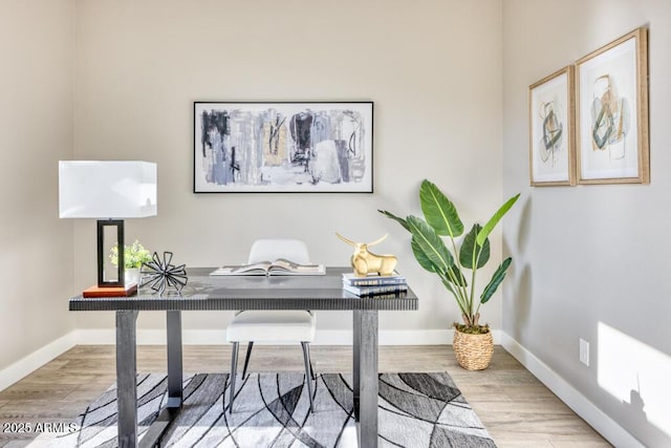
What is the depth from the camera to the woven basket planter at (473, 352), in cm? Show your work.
Opposite edges: (452, 348), (494, 348)
True size parallel to the image plane ≈ 26.7 cm
Size in the image = 494 - 452 = 42 px
Focal length ≈ 480 px
Distance from the camera = focal length × true size / size in the image = 480 × 26.7 / 42 = 305.1 cm
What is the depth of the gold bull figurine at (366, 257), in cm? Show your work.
Opposite edges: (336, 232), (394, 273)
True size parallel to the image plane ≈ 29.5 cm
Size in the image = √((394 - 336)² + (273 - 232)²) = 71 px
Distance from the camera = focal length × true size / size in the image = 480 × 29.5 / 71 = 199.4 cm
